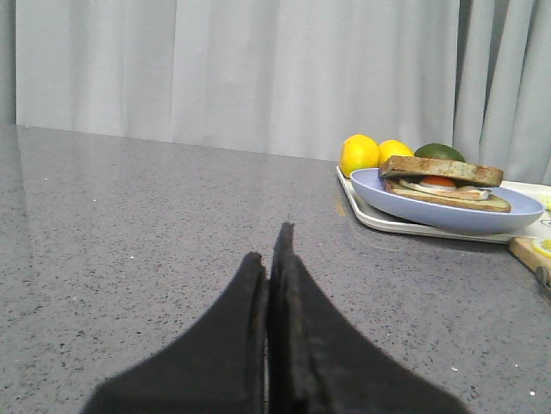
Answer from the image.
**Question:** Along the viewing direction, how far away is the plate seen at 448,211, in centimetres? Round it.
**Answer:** Close to 43 cm.

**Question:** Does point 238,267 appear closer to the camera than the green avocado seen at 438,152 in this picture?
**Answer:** yes

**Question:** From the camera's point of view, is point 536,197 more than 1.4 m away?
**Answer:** no

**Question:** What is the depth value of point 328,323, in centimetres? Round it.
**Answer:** About 8 cm.

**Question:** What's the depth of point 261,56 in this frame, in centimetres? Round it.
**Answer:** About 76 cm.

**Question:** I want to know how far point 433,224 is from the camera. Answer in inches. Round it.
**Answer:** Close to 18 in.

